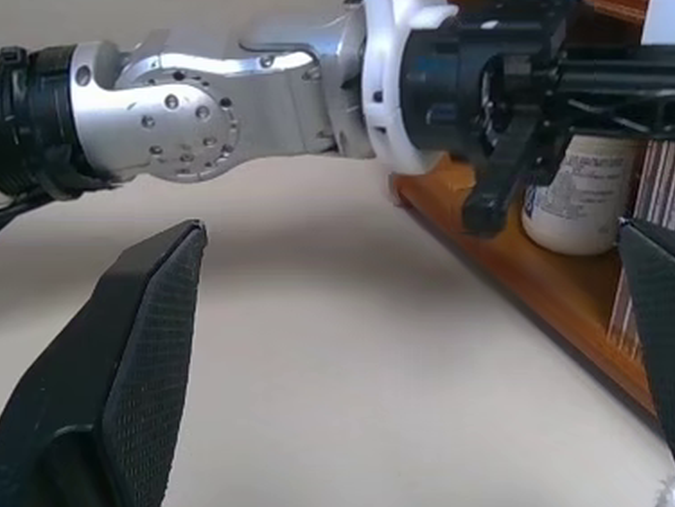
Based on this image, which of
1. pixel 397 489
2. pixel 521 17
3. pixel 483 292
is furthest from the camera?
pixel 483 292

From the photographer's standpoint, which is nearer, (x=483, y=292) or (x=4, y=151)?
(x=4, y=151)

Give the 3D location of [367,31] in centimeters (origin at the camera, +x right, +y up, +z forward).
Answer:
(1.0, 7.4, 23.3)

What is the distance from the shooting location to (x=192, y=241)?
0.346 feet

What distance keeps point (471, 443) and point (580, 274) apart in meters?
0.114

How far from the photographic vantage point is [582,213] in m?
0.357

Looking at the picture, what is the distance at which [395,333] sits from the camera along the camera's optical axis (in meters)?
0.359

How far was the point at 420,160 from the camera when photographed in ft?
0.824

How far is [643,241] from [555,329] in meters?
0.274

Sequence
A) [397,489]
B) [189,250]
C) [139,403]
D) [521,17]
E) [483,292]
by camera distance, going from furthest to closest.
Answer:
1. [483,292]
2. [397,489]
3. [521,17]
4. [189,250]
5. [139,403]

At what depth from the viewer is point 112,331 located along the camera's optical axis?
7.9 cm

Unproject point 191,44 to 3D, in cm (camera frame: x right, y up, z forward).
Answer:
(-5.5, 7.8, 26.1)

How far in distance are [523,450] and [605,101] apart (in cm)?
15.2

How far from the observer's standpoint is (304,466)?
28.6 cm

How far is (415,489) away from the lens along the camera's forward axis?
0.278 metres

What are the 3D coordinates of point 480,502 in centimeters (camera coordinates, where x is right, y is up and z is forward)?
(5.4, -9.3, 27.3)

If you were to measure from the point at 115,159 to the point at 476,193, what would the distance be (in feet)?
0.491

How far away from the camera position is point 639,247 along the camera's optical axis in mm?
102

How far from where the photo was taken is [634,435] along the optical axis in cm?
30.1

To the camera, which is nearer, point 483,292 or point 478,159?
point 478,159

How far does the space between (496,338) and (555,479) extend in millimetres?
88

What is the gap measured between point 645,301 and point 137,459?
0.070m

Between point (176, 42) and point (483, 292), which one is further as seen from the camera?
point (483, 292)
